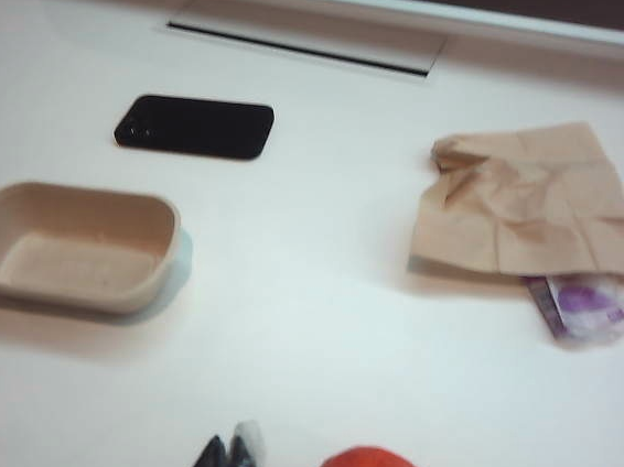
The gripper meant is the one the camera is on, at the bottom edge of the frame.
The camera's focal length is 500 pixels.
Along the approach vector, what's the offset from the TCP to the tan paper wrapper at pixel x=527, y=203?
12.6in
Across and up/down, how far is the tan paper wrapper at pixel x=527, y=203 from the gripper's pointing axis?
right: 8.3in / down: 4.1in
